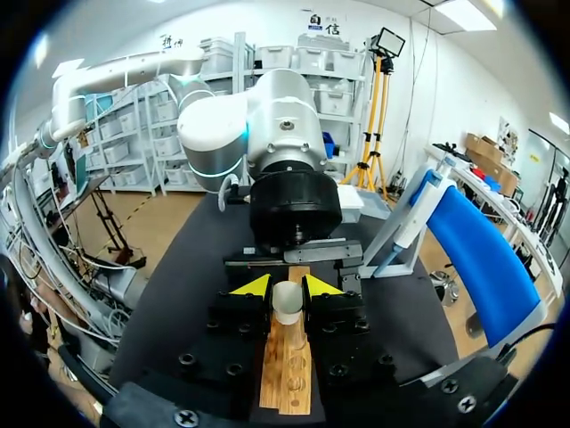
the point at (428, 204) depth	0.199 m
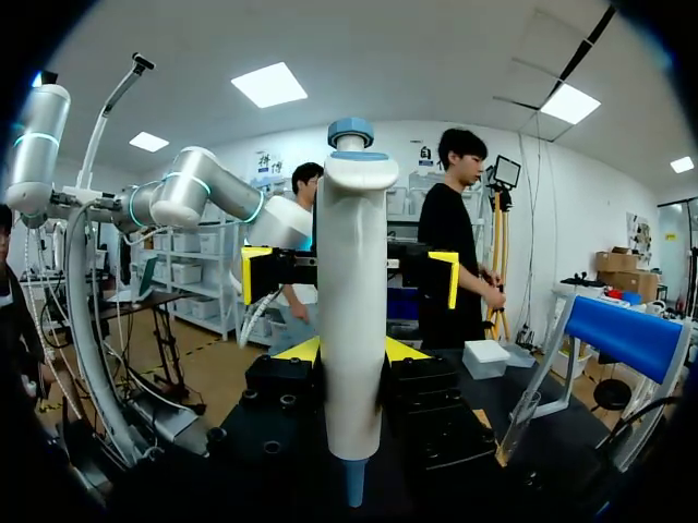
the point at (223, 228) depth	2.152 m
